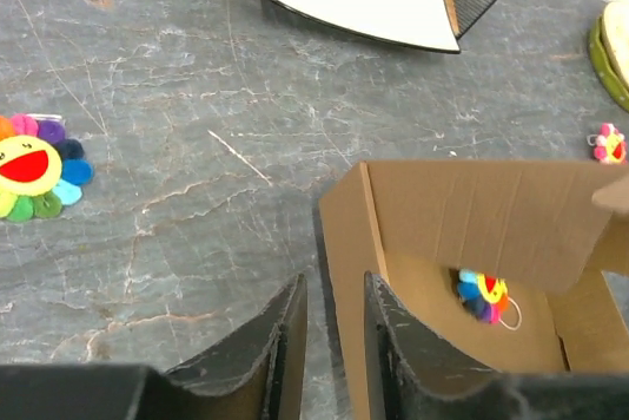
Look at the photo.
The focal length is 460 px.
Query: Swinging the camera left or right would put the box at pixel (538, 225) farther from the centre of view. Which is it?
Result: Left.
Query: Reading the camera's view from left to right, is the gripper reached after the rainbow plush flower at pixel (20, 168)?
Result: Yes.
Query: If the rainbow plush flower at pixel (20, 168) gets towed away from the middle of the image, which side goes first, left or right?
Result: Left.
